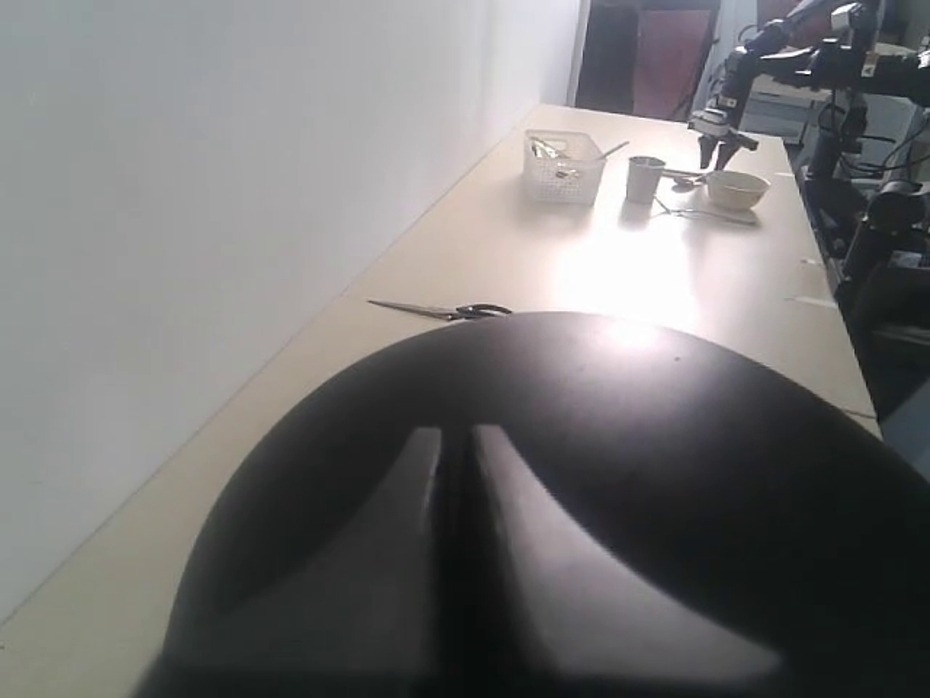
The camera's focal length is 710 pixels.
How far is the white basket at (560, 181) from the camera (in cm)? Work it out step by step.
Real span ≈ 13.5 cm
Opposite edges: (524, 164), (603, 169)
Apparent span = √((603 - 524)² + (169 - 164)²) = 79 px
Depth = focal length · real span / apparent span = 710 · 13.5 / 79 = 121.3 cm
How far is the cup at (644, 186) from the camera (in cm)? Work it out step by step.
Real span ≈ 8.2 cm
Opposite edges: (642, 204), (648, 157)
Apparent span = √((648 - 642)² + (204 - 157)²) = 47 px
Depth = focal length · real span / apparent span = 710 · 8.2 / 47 = 123.9 cm
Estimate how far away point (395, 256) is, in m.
1.022
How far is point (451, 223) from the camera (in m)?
1.136
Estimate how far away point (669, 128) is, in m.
1.686
